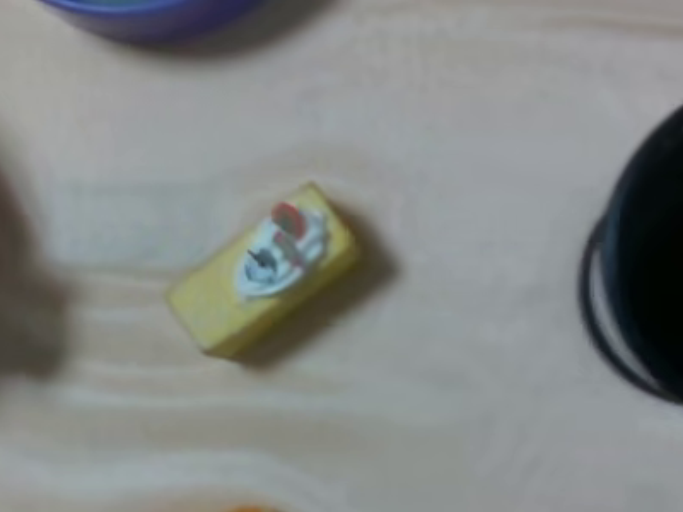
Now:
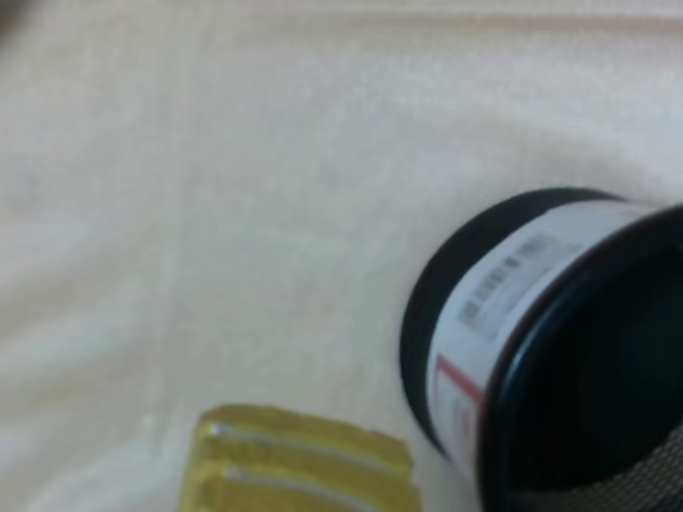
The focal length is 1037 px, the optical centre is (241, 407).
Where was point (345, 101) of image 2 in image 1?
[558, 66]
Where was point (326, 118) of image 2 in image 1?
[541, 77]
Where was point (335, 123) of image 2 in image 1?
[548, 81]
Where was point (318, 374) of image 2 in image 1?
[509, 274]
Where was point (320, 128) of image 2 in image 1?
[535, 84]
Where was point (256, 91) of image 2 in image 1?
[490, 54]
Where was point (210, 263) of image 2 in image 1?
[436, 178]
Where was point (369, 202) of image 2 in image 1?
[568, 142]
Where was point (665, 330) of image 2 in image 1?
out of view
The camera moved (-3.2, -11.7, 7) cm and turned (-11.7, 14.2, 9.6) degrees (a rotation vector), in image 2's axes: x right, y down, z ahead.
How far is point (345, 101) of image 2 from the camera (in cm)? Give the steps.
In image 1: (558, 66)
Lens distortion: small
Without the rotation = (558, 66) rotated by (11.7, -14.2, -9.6) degrees = (227, -201)
Shift in y = -201 - 101 = -302 px
Pixels from centre = -201 - 407 = -608 px
Depth = (focal length * move down - pixels from centre * move ahead) / shift = (1037 * (-11.7) - (-608) * 7) / (-302) = (-12132.9 - (-4256)) / (-302) = -7876.9 / (-302) = 26.1 cm
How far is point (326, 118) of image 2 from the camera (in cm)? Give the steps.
In image 1: (541, 77)
Lens distortion: small
Without the rotation = (541, 77) rotated by (11.7, -14.2, -9.6) degrees = (211, -187)
Shift in y = -187 - 118 = -305 px
Pixels from centre = -187 - 407 = -594 px
Depth = (focal length * move down - pixels from centre * move ahead) / shift = (1037 * (-11.7) - (-594) * 7) / (-305) = (-12132.9 - (-4158)) / (-305) = -7974.9 / (-305) = 26.1 cm
